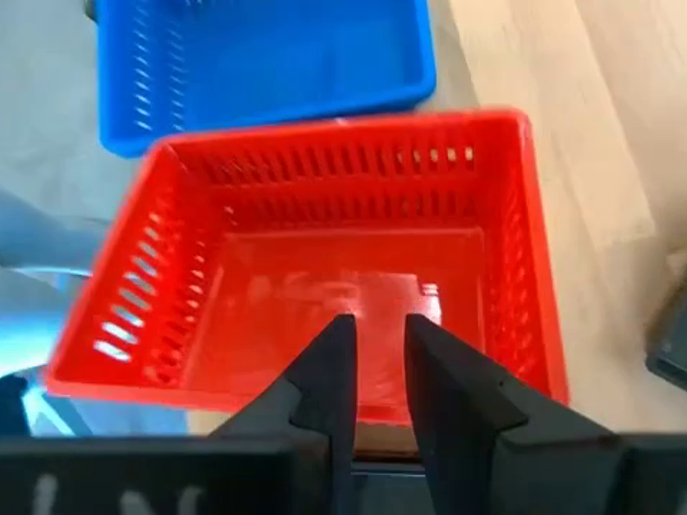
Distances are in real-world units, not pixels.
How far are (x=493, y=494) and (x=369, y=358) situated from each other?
5.03 inches

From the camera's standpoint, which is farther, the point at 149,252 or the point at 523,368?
the point at 149,252

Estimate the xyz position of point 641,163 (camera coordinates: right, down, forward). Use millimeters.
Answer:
(230, -72, 355)

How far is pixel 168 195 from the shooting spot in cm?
19.8

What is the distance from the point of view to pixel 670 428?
1.104ft

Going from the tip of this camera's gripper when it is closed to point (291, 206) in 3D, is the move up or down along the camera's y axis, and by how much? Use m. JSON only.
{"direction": "up", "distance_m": 0.042}

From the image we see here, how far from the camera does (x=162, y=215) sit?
19.5cm

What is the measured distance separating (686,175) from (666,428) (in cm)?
18.9

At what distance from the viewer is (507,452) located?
61mm

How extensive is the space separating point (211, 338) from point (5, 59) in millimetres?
1990

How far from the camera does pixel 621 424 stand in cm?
34.3

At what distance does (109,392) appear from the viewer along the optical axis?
15.8 cm

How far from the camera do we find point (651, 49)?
35.9 cm

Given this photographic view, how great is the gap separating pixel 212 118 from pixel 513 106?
0.25 meters

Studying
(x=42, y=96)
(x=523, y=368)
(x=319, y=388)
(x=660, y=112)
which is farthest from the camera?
(x=42, y=96)

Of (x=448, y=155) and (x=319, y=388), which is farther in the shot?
(x=448, y=155)

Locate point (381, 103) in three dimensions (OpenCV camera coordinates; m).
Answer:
(0.015, -0.063, 0.190)

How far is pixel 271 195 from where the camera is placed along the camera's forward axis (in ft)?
0.69

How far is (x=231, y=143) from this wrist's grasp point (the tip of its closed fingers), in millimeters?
117

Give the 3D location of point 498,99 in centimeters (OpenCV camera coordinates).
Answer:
(12.9, -13.1, 38.5)

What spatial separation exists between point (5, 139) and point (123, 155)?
1.81m

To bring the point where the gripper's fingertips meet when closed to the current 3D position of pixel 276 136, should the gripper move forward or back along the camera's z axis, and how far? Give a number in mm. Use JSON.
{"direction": "forward", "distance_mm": 74}

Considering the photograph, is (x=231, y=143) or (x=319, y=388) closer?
(x=319, y=388)

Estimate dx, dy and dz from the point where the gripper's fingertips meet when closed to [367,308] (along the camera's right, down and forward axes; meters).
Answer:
(-0.001, 0.004, 0.094)

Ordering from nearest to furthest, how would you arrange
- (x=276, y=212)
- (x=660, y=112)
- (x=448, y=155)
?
(x=448, y=155) < (x=276, y=212) < (x=660, y=112)

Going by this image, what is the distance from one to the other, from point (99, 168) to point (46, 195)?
0.22 m

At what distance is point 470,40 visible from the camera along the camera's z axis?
1.296 feet
